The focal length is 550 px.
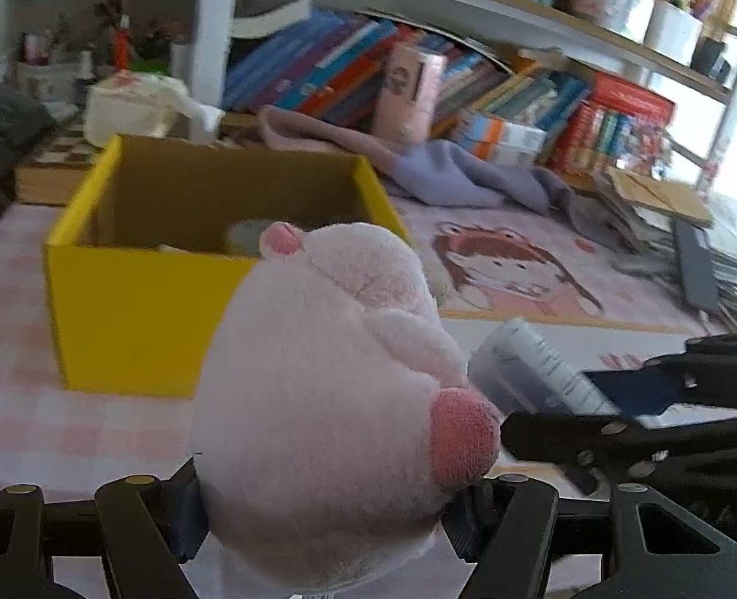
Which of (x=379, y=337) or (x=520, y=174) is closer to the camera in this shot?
(x=379, y=337)

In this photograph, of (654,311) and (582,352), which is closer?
(582,352)

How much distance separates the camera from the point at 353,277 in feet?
0.40

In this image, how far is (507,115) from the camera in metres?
0.89

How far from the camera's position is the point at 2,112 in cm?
59.4

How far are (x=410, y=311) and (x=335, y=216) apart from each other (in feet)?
1.39

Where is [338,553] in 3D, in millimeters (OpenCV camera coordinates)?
(-6, 52, 103)

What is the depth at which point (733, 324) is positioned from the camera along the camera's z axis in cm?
68.4

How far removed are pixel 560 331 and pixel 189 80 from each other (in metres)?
0.60

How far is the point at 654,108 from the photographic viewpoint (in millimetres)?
945

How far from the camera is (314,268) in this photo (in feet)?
0.41

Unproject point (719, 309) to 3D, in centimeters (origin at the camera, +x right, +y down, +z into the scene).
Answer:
(52.5, 0.9, 69.4)

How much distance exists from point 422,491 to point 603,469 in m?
0.09

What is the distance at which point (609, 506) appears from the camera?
86 mm

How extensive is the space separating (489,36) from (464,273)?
1.948 feet

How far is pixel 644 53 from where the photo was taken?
779 millimetres

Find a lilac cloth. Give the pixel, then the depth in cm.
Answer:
(447, 168), 75.3 cm

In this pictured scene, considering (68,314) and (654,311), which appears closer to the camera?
(68,314)
